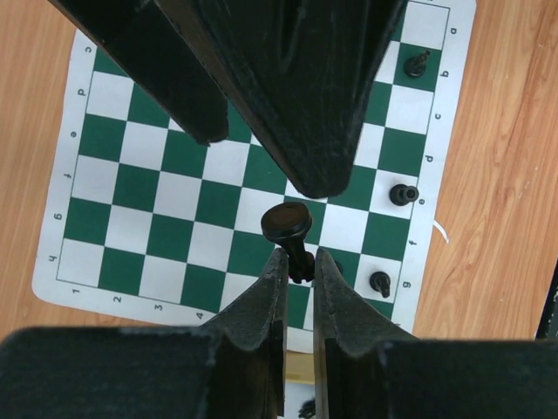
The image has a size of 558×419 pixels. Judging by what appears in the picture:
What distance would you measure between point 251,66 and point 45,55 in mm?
356

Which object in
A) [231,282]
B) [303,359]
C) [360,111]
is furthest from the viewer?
[231,282]

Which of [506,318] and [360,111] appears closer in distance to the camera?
[360,111]

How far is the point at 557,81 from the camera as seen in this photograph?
0.31 meters

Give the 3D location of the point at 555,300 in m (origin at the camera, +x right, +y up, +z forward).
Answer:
(0.243, -0.080, 0.310)

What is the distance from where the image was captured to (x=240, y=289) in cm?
33.0

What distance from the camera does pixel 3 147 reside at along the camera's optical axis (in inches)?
13.67

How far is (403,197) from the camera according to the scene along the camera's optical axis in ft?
0.99

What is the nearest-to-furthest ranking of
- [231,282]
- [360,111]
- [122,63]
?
[360,111]
[122,63]
[231,282]

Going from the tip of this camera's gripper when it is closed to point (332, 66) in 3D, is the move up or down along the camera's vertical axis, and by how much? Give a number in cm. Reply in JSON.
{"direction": "up", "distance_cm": 4.9}

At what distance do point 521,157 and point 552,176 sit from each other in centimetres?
3.2

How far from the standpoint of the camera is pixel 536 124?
1.018 feet

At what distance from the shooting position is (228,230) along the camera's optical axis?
0.33 metres

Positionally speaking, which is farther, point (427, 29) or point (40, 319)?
point (40, 319)

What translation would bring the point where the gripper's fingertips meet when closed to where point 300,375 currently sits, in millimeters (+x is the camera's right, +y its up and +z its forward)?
(6, -105, 129)

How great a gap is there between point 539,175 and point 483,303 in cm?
12.1

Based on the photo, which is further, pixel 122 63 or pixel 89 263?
pixel 89 263

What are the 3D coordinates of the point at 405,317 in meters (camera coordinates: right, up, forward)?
(0.111, -0.094, 0.320)

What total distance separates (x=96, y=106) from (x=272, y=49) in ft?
1.04

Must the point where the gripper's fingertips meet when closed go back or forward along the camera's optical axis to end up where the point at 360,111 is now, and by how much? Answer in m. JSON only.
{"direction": "back", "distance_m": 0.062}

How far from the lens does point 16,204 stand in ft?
1.14

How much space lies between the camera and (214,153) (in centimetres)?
33.1

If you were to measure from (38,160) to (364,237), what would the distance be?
0.29 metres

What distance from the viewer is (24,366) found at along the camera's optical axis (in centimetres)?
3.4

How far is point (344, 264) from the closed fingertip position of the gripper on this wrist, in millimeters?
183

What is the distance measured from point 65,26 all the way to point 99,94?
2.62 inches

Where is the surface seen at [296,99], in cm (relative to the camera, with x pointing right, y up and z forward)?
(0.4, 2.2, 7.6)
